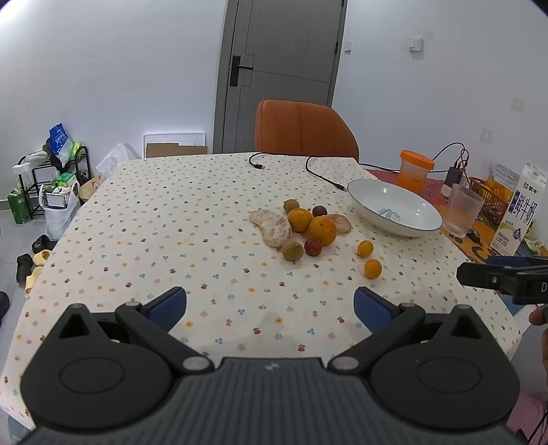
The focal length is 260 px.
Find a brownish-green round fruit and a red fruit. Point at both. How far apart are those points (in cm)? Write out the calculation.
Brownish-green round fruit: pixel (291, 251), depth ≈ 31.3 cm
Red fruit: pixel (312, 244), depth ≈ 32.8 cm
Offset in the image plane ≈ 2.9 cm
Depth offset = 32.8 - 31.3 = 1.5 cm
Distance = sqrt(offset in the image plane^2 + depth offset^2) = sqrt(2.9^2 + 1.5^2) = 3.3 cm
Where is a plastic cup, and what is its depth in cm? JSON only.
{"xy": [465, 204], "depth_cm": 40.9}
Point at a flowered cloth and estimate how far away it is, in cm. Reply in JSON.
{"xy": [166, 223], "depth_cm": 35.9}
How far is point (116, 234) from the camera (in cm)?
31.7
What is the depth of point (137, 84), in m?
1.348
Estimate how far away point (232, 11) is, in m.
1.225
